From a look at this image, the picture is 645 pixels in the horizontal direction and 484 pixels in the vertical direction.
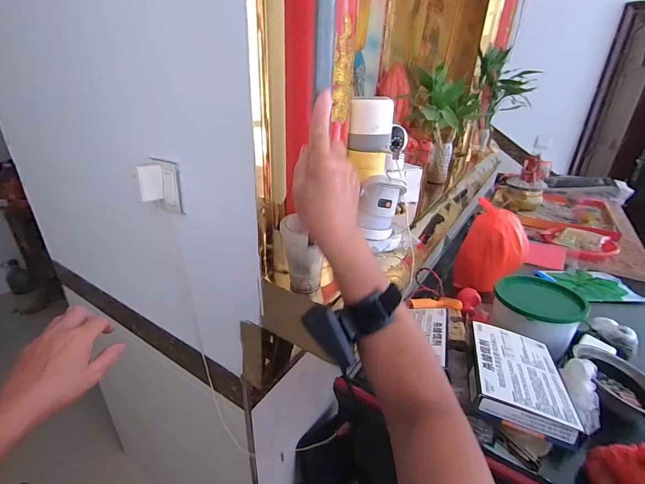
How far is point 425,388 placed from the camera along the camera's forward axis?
12.60 inches

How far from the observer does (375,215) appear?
22.83 inches

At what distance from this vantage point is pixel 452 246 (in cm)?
92.6

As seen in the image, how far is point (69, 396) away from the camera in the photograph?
0.328m

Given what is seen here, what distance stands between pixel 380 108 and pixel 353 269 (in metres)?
0.381

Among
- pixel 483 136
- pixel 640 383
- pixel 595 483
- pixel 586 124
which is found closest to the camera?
pixel 595 483

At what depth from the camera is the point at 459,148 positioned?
1543 mm

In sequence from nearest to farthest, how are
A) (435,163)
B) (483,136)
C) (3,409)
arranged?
(3,409) < (435,163) < (483,136)

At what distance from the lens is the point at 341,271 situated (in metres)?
0.331

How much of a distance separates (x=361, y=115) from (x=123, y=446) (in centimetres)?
166.3

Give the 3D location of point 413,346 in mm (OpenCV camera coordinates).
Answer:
(93, 107, 326)

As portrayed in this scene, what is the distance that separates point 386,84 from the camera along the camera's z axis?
1557mm

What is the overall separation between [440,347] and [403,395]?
18.4 cm

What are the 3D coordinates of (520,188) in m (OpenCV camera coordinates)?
(0.705, -0.190, 1.140)

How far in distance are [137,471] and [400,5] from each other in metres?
2.491

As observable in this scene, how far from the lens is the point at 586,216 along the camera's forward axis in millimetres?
993

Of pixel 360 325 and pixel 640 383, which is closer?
pixel 360 325

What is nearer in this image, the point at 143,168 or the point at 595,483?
the point at 595,483

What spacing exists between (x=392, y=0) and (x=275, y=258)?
1.516m

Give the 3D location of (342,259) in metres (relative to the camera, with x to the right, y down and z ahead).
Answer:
(0.020, 0.018, 0.328)

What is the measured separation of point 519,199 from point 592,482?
0.944 m

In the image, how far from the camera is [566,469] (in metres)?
0.417

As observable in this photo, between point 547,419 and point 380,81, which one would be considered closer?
point 547,419
